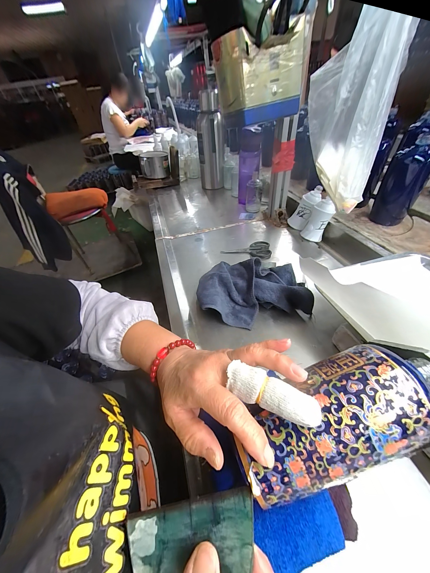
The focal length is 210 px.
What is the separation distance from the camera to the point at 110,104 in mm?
2035

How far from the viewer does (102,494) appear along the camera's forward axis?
6.22 inches

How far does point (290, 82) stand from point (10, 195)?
4.470 ft

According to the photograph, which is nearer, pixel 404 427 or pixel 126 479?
pixel 404 427

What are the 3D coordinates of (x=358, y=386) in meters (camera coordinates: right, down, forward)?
(0.116, 0.081, 0.166)

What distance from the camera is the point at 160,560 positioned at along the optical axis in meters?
0.145

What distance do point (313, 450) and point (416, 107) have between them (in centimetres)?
92.4

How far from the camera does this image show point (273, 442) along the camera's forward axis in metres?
0.161

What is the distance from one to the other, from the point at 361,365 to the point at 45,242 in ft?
5.087

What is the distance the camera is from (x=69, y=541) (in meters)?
0.132

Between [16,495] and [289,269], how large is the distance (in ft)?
1.423

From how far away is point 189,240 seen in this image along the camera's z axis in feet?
2.050

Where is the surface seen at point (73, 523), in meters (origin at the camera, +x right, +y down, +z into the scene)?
(-0.095, 0.159, 0.138)

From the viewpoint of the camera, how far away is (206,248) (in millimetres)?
595

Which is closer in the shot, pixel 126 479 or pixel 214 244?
pixel 126 479

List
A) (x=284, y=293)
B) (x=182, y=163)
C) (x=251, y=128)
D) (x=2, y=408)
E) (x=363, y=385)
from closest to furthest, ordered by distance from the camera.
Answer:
(x=2, y=408) → (x=363, y=385) → (x=284, y=293) → (x=251, y=128) → (x=182, y=163)

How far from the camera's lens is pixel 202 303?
1.272ft

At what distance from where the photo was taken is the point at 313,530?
0.551 feet

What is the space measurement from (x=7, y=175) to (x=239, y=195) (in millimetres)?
1215

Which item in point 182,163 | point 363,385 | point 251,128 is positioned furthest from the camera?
point 182,163

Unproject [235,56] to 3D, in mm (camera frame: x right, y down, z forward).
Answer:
(40, -454, 406)

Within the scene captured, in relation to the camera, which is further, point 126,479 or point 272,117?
point 272,117

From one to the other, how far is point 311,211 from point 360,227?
134 millimetres
